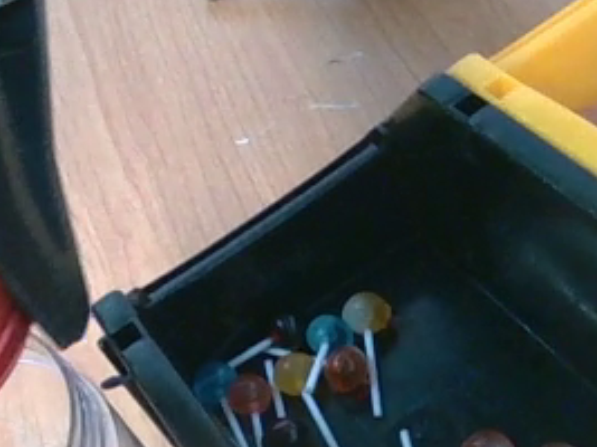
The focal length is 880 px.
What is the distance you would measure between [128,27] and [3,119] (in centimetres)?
33.8

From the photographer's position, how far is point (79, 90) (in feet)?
1.42

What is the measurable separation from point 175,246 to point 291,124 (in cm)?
7.5

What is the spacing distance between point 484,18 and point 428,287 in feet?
0.47

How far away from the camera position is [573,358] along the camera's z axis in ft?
0.88

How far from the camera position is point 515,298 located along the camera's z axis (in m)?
0.28

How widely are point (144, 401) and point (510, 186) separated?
11.1 cm

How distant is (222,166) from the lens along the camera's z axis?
373mm

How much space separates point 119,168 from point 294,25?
10.8cm

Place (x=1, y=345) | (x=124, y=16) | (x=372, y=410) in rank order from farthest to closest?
(x=124, y=16) → (x=372, y=410) → (x=1, y=345)

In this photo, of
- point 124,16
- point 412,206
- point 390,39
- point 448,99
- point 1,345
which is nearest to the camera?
point 1,345

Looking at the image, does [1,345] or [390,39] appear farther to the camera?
[390,39]

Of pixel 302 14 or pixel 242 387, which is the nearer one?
pixel 242 387

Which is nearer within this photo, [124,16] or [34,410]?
[34,410]

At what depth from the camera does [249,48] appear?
420 mm

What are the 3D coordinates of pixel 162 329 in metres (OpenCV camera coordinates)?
(-0.045, 0.035, 0.282)

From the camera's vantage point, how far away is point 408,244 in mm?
317

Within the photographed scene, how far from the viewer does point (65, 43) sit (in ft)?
1.52

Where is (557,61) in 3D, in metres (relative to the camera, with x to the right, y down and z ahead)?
(0.086, -0.054, 0.312)

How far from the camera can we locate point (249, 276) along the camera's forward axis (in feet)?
0.95

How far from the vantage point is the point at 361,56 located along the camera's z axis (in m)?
0.40

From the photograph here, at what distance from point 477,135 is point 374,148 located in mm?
59

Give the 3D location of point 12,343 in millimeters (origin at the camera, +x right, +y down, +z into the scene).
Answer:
(-50, 21, 149)
